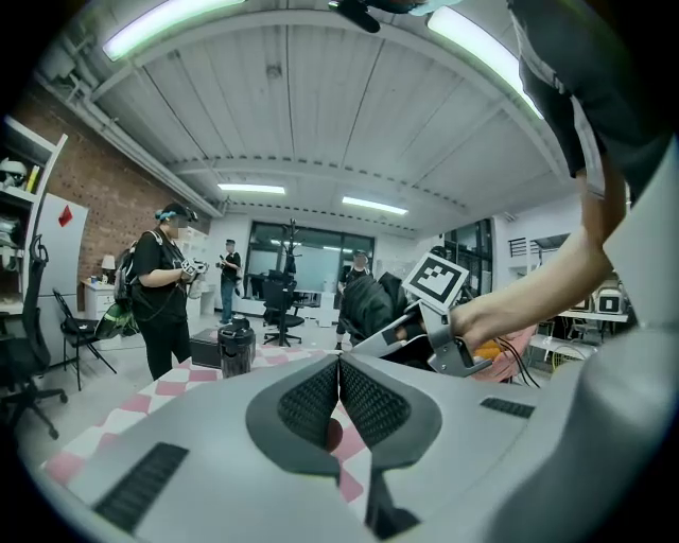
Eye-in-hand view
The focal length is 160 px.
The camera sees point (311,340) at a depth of 287 cm.
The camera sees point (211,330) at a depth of 51 cm.
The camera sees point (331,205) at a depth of 368 cm.
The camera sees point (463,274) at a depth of 17 cm.
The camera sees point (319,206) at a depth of 380 cm.
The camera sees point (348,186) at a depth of 284 cm.
